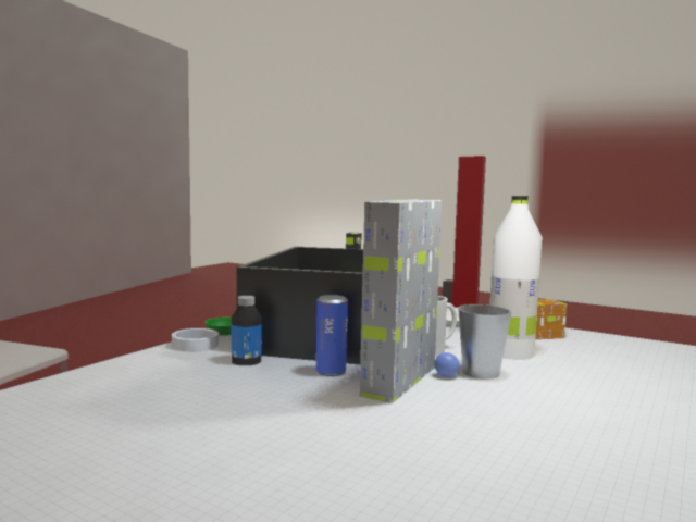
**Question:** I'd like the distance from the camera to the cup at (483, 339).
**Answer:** 39.3 inches.

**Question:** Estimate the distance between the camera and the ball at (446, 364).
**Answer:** 39.2 inches.

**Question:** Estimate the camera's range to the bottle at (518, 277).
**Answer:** 43.9 inches.

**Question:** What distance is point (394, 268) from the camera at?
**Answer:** 33.9 inches.

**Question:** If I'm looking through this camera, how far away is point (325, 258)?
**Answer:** 57.4 inches.

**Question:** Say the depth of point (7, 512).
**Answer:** 21.8 inches.

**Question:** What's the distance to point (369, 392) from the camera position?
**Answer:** 35.5 inches.

